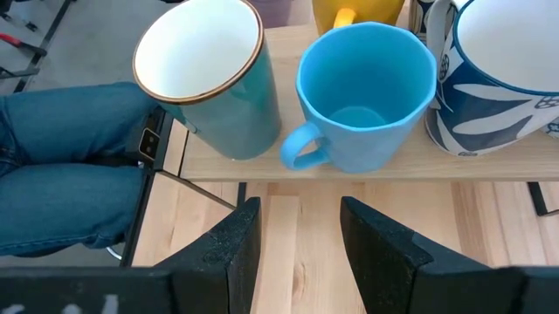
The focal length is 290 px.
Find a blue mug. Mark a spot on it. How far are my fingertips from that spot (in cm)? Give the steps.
Where the fingertips would meet: at (305, 206), depth ≈ 10.9 cm
Blue mug: at (367, 96), depth ≈ 26.8 cm
Ahead = object depth - fingertip depth = 26.8 - 10.9 = 15.9 cm
Right of the fingertips ≈ 7.4 cm
Down from the fingertips ≈ -7.7 cm
Straight-line distance = √(ahead² + right² + down²) = √(15.9² + 7.4² + (-7.7)²) = 19.2 cm
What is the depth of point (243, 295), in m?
0.07
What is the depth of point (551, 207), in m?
0.34
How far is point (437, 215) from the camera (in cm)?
36.6
